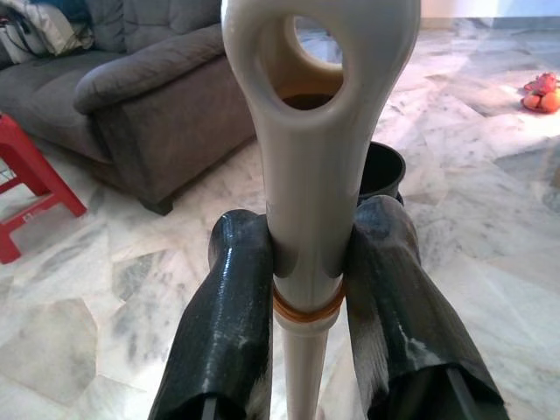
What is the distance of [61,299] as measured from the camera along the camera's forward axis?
1091 millimetres

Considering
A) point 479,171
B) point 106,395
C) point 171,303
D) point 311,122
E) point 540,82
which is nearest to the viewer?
point 311,122

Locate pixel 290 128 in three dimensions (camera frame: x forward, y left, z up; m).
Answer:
(0.062, -0.002, 0.014)

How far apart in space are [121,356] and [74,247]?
1.787ft

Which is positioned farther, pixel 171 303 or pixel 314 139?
pixel 171 303

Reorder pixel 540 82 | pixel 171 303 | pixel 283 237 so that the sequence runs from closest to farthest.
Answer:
pixel 283 237 < pixel 171 303 < pixel 540 82

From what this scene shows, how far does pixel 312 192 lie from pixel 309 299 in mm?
41

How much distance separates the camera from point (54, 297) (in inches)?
43.51

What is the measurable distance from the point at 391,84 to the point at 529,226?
4.003 feet

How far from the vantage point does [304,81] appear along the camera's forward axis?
0.071 metres

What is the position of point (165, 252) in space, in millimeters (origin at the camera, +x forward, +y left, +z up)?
(1186, 380, -153)

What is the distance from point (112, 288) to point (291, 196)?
1177mm

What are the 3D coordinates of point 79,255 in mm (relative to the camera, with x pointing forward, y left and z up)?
(1240, 697, -173)

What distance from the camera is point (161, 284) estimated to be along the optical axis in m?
1.078

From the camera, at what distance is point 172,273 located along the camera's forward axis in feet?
3.641

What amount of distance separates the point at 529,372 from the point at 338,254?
0.908m

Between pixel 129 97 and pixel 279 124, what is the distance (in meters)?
1.082

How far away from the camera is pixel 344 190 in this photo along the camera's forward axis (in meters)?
0.074

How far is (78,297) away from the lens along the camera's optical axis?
1088mm

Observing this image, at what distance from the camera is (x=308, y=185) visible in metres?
0.071

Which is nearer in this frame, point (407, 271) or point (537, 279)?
point (407, 271)

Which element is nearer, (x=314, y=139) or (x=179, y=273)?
(x=314, y=139)

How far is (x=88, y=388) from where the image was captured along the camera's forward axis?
86.3cm
